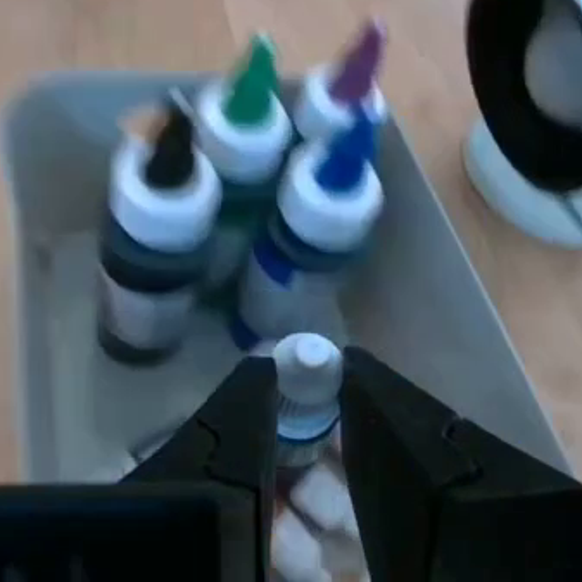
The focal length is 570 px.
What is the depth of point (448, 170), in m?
0.32
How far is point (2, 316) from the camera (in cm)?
21.9
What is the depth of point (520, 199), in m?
0.31
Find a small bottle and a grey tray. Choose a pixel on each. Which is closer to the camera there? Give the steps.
Small bottle: pixel (166, 190), depth ≈ 14.5 cm
Grey tray: pixel (415, 313), depth ≈ 20.4 cm
Comparison: 14.5 < 20.4
Closer: small bottle
